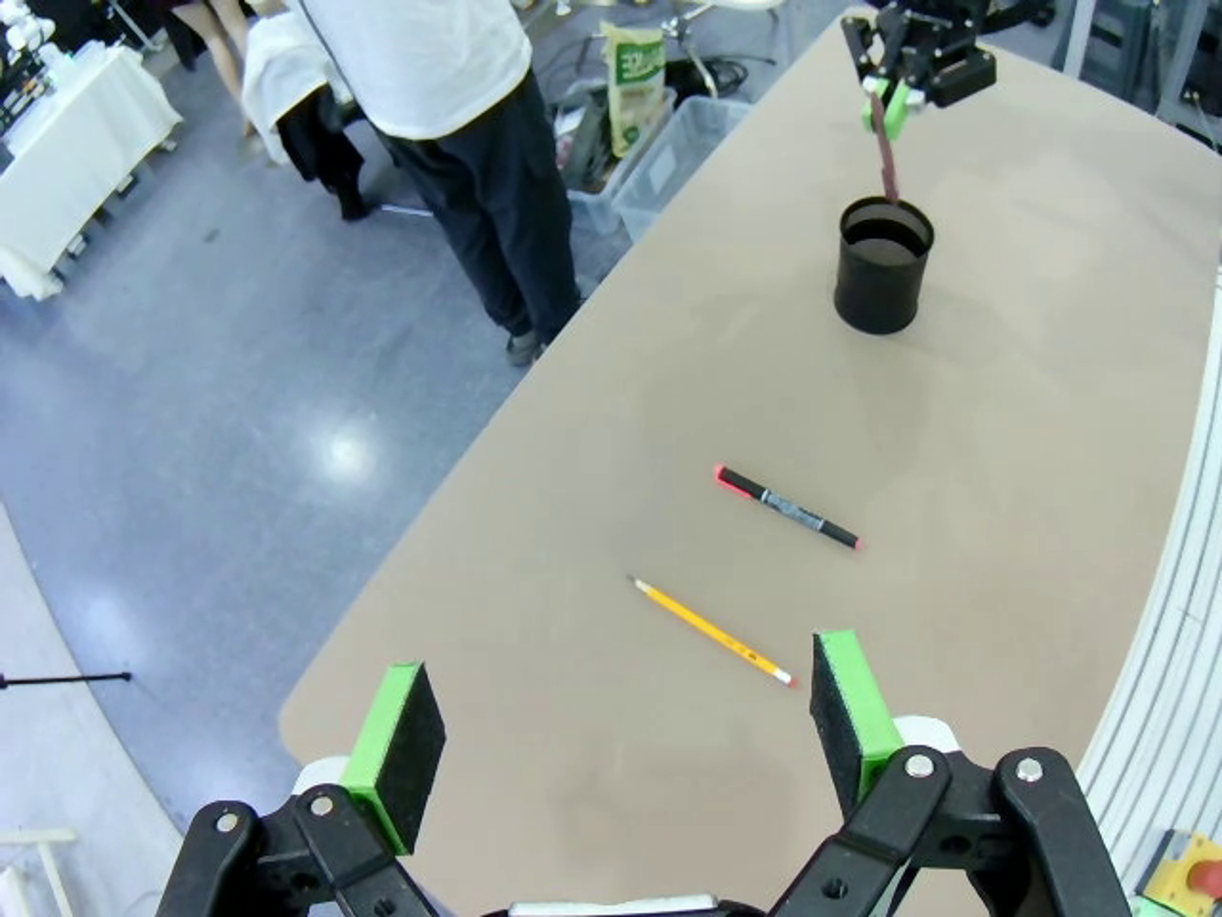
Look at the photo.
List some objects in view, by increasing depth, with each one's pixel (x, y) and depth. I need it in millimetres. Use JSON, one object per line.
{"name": "black cup", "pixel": [884, 245], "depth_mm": 571}
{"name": "black marker pen", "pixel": [724, 476], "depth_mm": 572}
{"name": "white cloth", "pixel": [417, 69], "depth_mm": 949}
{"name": "white cloth", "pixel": [285, 62], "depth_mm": 1677}
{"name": "green and white bag", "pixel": [636, 58], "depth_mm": 1699}
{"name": "clear plastic bin", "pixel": [598, 211], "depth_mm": 1854}
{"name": "clear plastic bin", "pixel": [695, 128], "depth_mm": 1943}
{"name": "white cloth", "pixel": [73, 148], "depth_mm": 2451}

